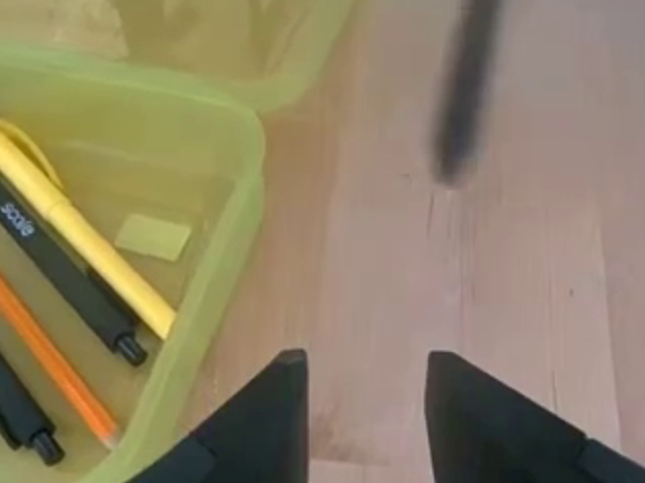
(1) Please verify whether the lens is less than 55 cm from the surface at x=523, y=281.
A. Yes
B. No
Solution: A
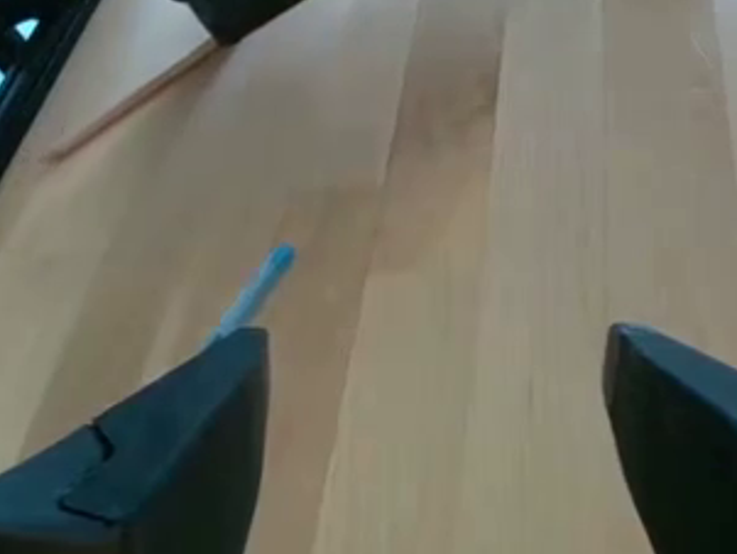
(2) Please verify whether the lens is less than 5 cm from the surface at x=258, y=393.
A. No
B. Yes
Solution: A
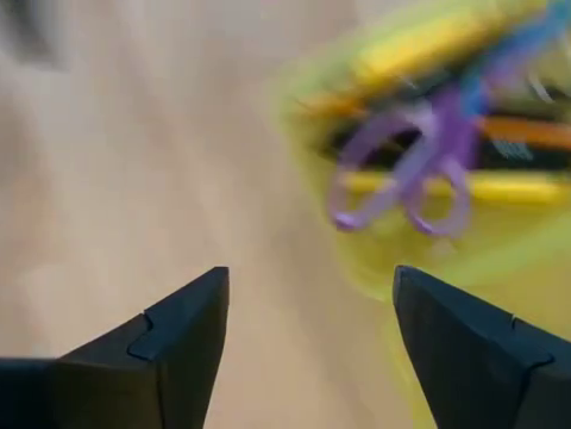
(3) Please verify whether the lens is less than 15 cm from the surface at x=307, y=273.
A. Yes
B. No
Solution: B
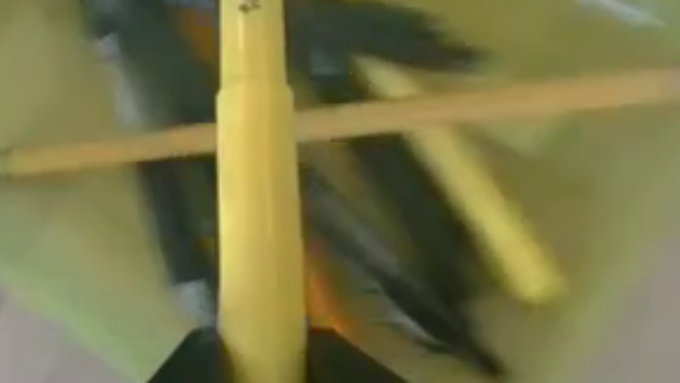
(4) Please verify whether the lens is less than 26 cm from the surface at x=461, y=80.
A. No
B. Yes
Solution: B
